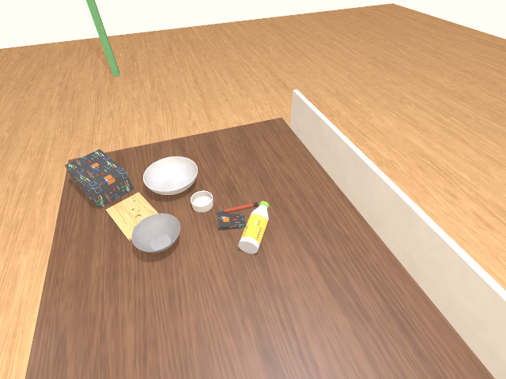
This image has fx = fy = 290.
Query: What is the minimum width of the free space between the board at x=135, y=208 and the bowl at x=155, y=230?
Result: 2.6 cm.
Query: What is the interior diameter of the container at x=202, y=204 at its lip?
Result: 6.6 cm.
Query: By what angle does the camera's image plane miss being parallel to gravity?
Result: 44°.
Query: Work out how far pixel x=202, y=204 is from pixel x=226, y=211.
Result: 8.9 cm.
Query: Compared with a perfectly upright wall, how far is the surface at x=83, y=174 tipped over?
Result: 90°.
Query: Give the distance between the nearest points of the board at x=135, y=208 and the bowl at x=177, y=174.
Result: 3.7 cm.
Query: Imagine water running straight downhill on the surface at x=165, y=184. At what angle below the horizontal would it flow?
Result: 2°.
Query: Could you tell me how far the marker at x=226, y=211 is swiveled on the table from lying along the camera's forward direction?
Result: 75°.
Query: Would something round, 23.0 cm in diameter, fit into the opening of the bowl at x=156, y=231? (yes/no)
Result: No.
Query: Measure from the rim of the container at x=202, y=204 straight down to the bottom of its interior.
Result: 2.3 cm.
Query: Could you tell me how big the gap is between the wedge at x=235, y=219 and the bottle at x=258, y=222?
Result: 1.7 cm.
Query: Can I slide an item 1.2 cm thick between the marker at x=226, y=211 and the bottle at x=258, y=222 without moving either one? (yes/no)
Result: Yes.
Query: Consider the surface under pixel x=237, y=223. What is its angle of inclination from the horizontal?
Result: 14°.
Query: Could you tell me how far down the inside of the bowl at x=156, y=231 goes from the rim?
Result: 5.2 cm.
